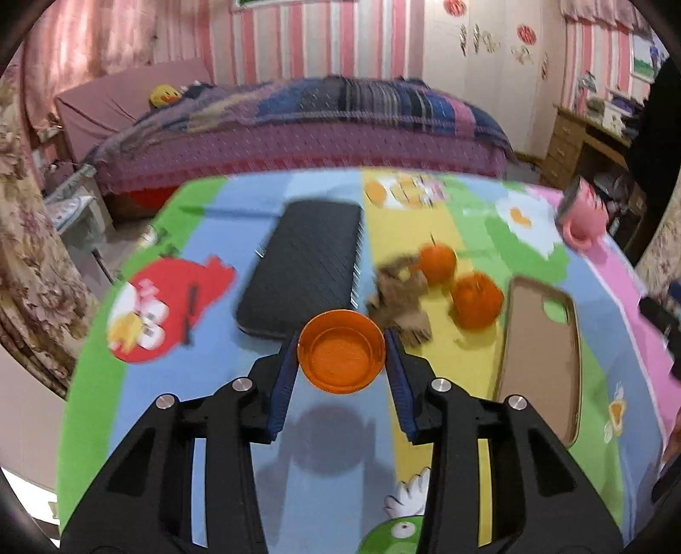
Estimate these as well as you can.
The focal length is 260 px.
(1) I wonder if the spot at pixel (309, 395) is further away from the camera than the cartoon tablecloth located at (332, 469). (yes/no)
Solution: Yes
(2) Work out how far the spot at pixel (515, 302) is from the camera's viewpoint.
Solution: 185 millimeters
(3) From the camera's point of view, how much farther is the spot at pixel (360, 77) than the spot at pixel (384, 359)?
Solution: 2091 millimeters
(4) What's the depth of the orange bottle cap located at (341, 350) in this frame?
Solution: 115 millimeters
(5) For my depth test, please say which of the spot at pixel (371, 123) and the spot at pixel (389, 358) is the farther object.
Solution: The spot at pixel (371, 123)
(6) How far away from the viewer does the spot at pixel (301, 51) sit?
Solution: 1989 millimeters
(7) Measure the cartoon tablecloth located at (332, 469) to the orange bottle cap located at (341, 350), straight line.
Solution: 69 millimeters
